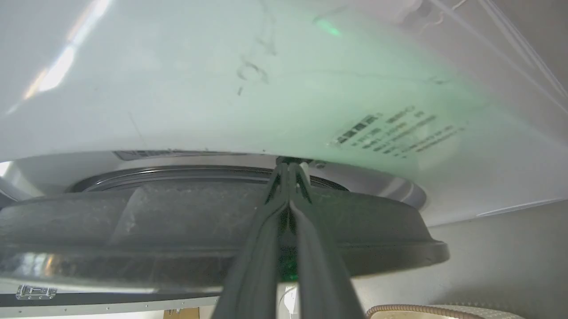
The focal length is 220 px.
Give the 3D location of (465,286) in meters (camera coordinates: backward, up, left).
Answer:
(-0.394, -0.249, -0.348)

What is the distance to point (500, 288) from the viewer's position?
352mm

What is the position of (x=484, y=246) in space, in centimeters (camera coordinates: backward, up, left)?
(-39.9, -17.3, -38.8)

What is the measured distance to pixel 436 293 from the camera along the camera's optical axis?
42.9cm

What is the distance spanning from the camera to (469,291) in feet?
1.266

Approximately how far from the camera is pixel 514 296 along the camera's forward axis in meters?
0.329

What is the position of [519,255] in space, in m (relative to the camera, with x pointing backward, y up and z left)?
(-0.352, -0.172, -0.413)

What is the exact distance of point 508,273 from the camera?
14.03 inches

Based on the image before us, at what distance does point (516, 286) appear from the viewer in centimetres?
33.7

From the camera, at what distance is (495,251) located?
383mm

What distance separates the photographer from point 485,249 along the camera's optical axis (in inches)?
15.65

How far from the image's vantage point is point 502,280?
357 millimetres
